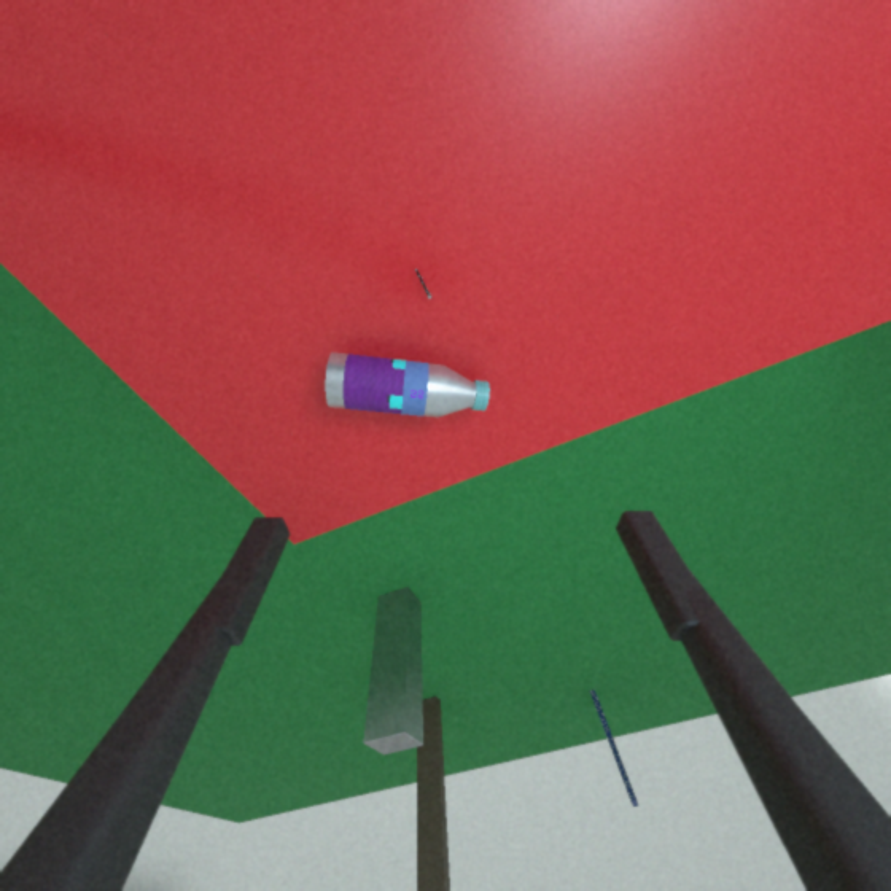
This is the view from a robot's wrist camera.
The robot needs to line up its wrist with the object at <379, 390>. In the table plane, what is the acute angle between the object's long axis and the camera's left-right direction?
8 deg
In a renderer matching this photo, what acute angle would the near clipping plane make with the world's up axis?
56 deg
